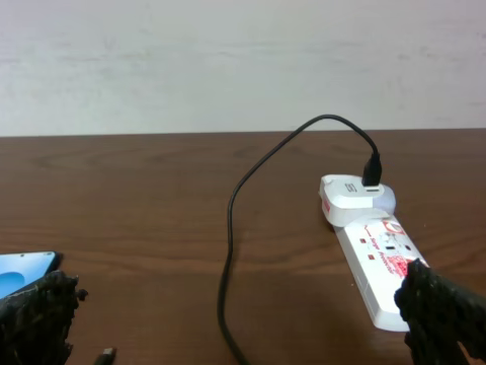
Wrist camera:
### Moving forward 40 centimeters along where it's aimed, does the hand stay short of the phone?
No

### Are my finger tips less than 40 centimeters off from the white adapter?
Yes

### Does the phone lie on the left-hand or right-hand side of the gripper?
left

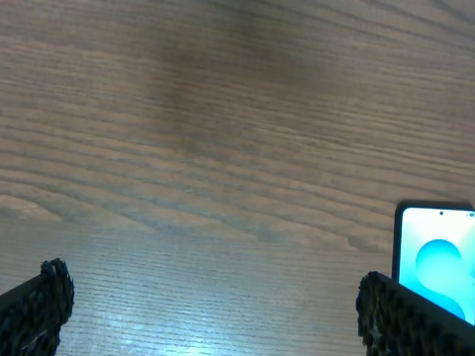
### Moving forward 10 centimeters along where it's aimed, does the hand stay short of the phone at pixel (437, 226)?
Yes

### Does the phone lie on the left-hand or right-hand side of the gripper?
right

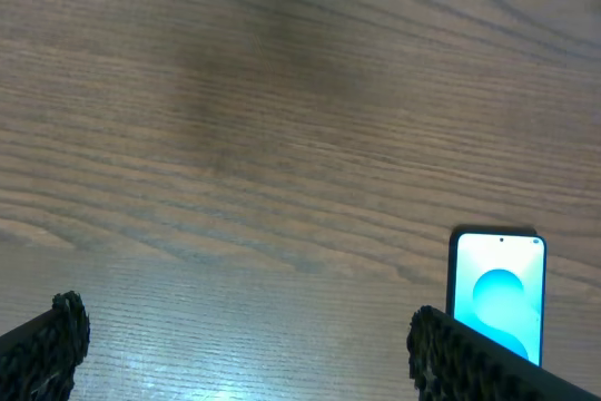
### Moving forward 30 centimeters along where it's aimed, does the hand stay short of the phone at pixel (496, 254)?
No

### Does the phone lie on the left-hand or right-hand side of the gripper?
right

